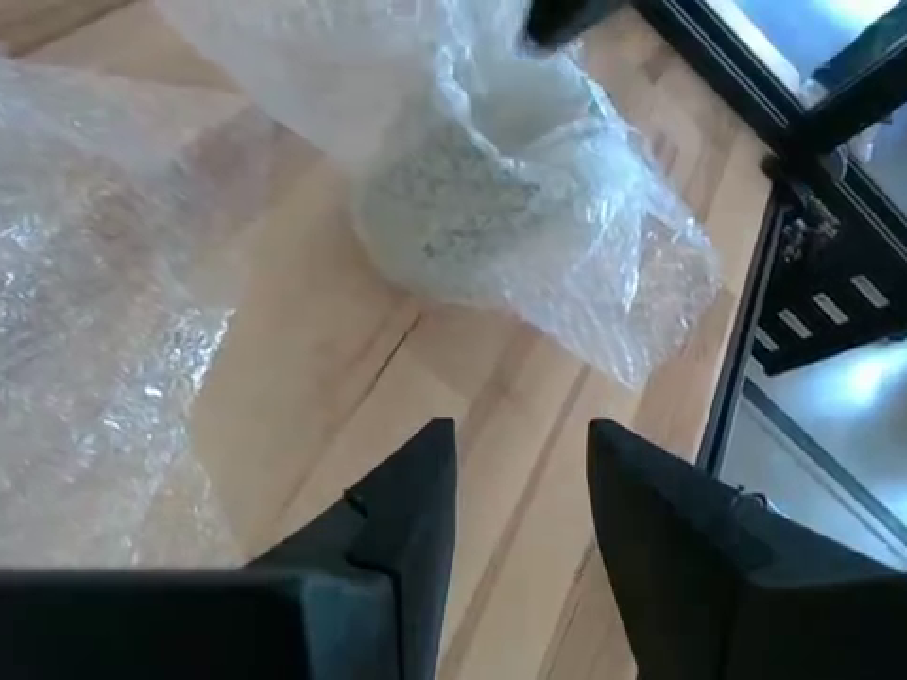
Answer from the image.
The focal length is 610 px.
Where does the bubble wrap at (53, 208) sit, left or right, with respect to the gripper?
Left, that's it.
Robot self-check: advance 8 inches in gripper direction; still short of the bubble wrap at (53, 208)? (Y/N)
N
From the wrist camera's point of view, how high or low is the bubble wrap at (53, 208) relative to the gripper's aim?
That's 1.0 inches up, gripper frame.
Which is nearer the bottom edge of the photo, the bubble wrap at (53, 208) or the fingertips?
The fingertips are nearer the bottom of the photo than the bubble wrap at (53, 208).
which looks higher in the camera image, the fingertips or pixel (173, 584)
In the camera image, the fingertips appear higher than pixel (173, 584).
